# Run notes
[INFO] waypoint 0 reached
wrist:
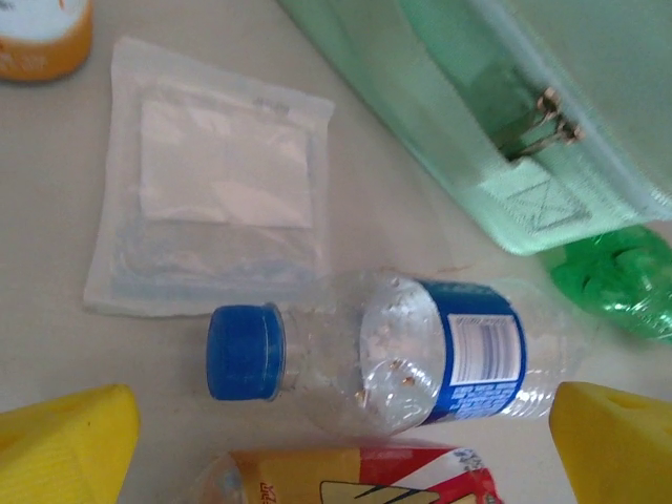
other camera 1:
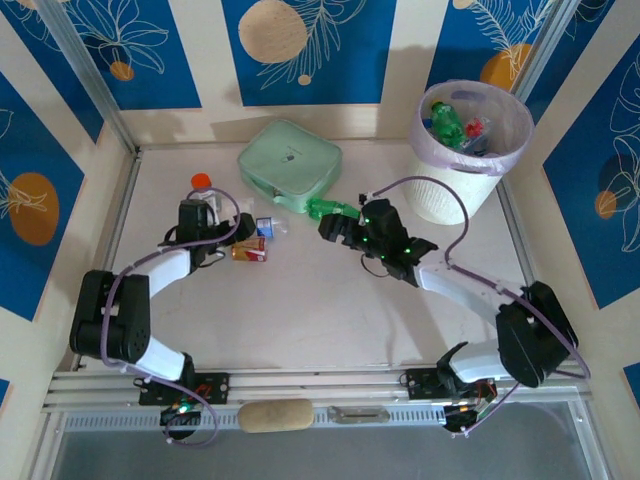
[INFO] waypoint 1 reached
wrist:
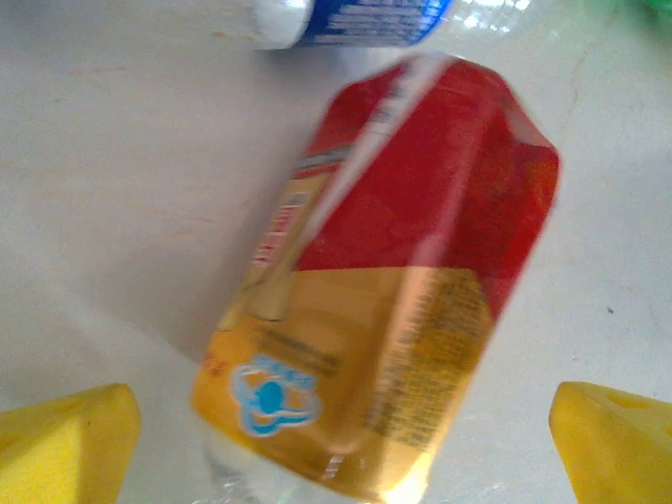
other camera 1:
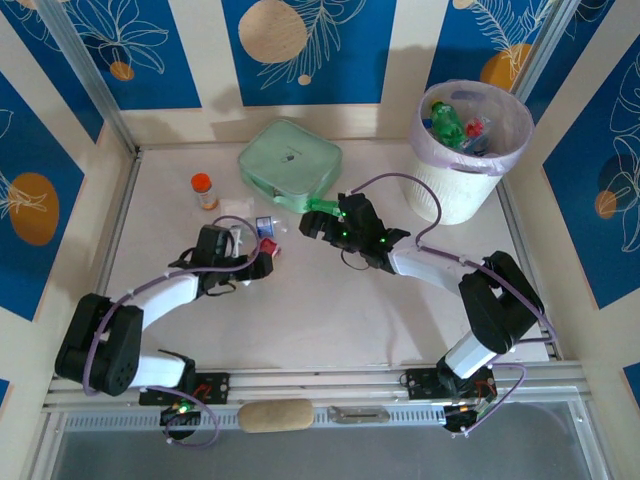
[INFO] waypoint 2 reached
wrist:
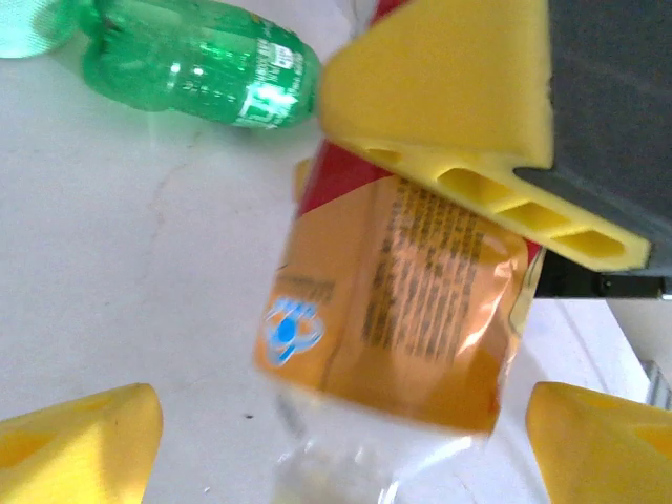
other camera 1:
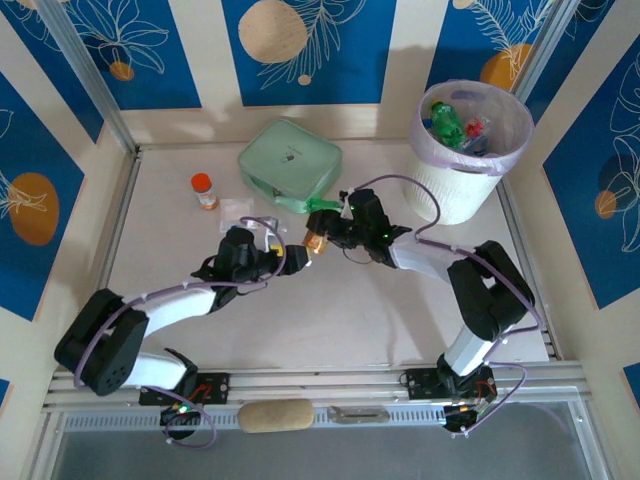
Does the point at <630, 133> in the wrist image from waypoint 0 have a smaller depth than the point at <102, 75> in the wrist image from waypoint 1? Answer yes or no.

No.

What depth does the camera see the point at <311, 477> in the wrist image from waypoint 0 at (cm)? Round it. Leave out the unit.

12

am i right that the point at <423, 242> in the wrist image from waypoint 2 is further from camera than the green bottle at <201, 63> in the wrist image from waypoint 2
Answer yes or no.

No.

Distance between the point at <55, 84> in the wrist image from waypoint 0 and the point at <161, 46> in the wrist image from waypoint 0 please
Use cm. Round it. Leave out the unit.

5

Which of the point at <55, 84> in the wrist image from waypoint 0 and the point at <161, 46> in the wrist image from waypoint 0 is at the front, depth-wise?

point at <55, 84> in the wrist image from waypoint 0

